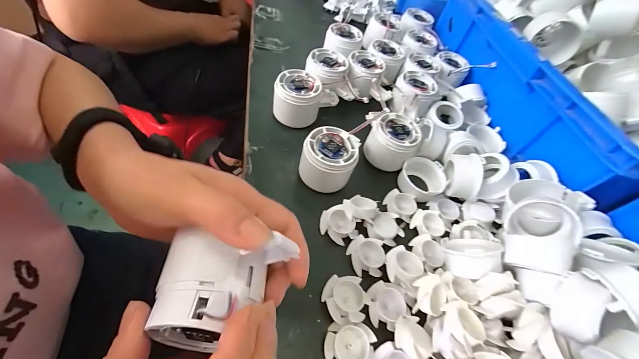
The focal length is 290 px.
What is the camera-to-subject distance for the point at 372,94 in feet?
1.383

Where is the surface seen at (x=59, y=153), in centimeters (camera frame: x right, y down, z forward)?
(-18.3, -1.8, 20.1)

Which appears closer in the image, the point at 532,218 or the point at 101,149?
the point at 101,149

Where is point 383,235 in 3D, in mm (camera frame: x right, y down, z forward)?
(67, 59, 297)

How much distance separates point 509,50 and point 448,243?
0.959 feet

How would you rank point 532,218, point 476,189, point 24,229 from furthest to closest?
point 476,189 > point 532,218 > point 24,229

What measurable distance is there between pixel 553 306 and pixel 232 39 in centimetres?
71.1

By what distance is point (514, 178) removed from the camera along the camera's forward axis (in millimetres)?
314

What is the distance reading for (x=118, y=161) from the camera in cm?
16.5

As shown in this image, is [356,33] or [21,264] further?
[356,33]

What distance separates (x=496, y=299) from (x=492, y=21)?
0.385 meters

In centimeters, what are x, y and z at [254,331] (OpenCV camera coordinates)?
(-3.1, 7.3, 13.7)

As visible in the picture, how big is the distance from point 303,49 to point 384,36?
149 millimetres

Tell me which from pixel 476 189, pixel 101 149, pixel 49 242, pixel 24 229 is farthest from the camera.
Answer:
pixel 476 189

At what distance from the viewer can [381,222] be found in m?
0.305

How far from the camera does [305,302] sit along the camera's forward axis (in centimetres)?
25.5

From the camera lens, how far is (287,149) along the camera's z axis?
1.140ft

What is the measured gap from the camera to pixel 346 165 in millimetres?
287

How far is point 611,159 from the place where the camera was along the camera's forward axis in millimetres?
287

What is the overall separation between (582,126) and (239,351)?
1.294 ft

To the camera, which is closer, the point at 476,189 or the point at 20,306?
the point at 20,306

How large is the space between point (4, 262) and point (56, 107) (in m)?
0.127

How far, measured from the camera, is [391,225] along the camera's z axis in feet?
1.010
